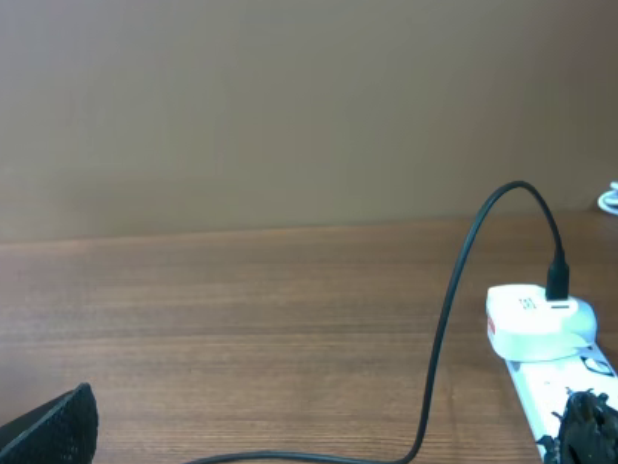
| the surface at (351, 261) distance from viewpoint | 54cm |
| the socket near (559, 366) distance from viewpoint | 31cm |
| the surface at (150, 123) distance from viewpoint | 60cm |
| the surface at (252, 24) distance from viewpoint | 54cm |
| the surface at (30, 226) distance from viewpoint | 68cm |
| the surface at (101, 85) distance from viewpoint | 59cm |
